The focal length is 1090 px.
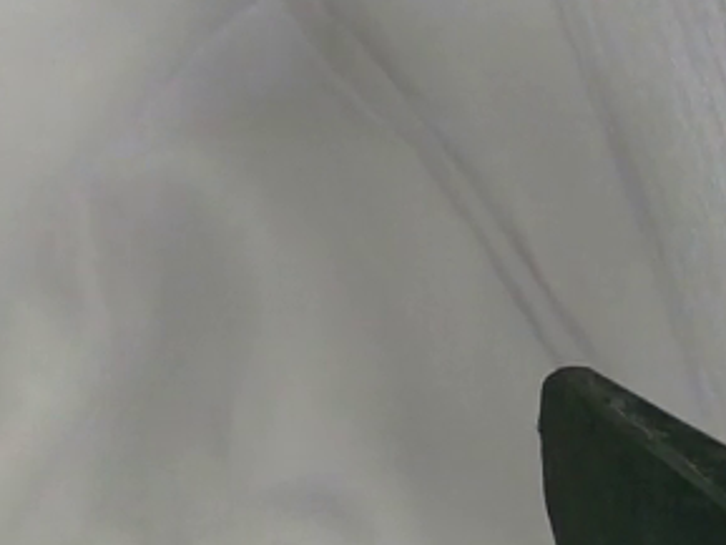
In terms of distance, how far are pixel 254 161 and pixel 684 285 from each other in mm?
78

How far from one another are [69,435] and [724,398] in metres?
0.126

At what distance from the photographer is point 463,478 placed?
0.678 ft

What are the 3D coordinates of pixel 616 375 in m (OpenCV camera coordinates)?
(0.044, 0.018, 0.198)

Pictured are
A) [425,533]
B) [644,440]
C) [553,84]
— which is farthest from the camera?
[425,533]

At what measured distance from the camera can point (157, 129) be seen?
20.2cm

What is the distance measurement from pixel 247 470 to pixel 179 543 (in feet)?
0.074

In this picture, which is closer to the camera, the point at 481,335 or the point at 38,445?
the point at 481,335

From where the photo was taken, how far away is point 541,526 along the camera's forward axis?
206 millimetres

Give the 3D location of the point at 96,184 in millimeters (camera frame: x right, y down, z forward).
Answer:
(-52, -17, 207)

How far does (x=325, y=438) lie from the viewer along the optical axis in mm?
210

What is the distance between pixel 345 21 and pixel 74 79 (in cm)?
5.3

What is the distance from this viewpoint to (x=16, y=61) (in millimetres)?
204

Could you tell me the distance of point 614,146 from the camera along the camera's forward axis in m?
0.189

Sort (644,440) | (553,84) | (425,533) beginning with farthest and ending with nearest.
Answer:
(425,533)
(553,84)
(644,440)

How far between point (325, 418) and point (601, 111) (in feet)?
0.248

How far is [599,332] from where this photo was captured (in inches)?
7.74

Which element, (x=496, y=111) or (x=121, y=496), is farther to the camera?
(x=121, y=496)

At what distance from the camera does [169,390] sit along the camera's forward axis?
0.699ft

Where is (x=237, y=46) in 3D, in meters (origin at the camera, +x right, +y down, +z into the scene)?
(-0.023, -0.041, 0.196)

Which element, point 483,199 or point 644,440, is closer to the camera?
point 644,440

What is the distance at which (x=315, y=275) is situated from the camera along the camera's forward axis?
20.3 cm
